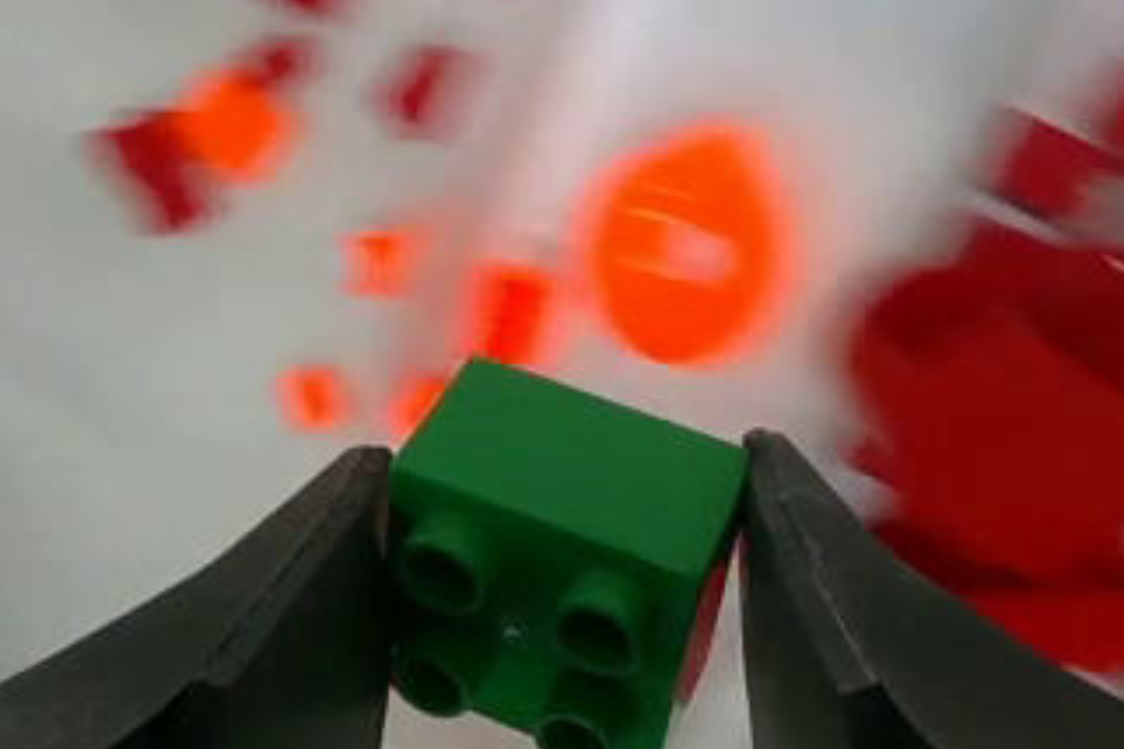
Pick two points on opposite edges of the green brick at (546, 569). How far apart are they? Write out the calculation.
Physical span ≈ 3.3 cm
Edge pixels: (494, 718), (606, 401)
Apparent span = √((606 − 494)² + (718 − 401)²) = 336 px
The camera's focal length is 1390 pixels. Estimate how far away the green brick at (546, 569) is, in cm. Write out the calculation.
Distance = focal length × physical span ÷ apparent span = 1390 × 3.3 ÷ 336 = 13.7 cm
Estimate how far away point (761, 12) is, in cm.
31.2
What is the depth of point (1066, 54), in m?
0.284
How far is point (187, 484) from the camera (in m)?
0.390
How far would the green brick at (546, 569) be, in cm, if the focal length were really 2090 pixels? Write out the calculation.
Distance = focal length × physical span ÷ apparent span = 2090 × 3.3 ÷ 336 = 20.5 cm
